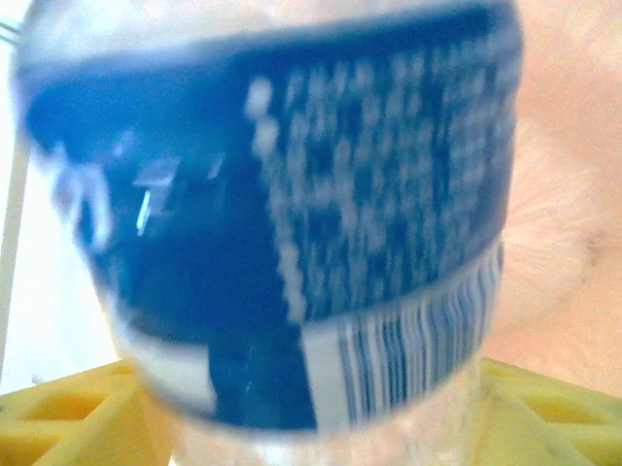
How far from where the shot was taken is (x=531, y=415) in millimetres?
66

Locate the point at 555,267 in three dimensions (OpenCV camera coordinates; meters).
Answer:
(0.216, 0.030, 0.331)

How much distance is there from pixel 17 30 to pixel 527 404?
0.843 m

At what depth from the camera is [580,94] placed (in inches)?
13.19

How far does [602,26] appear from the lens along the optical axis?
334 millimetres

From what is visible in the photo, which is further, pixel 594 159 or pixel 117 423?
pixel 594 159

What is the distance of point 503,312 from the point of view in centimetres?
34.4

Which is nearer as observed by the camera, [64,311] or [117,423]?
[117,423]

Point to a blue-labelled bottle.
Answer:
(293,215)

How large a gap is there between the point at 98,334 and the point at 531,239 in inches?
21.38

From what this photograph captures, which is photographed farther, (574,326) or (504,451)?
(574,326)

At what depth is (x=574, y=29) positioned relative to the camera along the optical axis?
34.1 centimetres

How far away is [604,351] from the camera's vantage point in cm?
31.5

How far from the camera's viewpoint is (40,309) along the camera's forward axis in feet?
1.885

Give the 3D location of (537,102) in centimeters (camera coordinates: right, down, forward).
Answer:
(21.0, -12.0, 34.7)

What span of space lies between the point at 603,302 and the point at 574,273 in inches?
1.21

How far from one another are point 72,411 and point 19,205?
2.259 ft

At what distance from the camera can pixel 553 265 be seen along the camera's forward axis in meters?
0.332
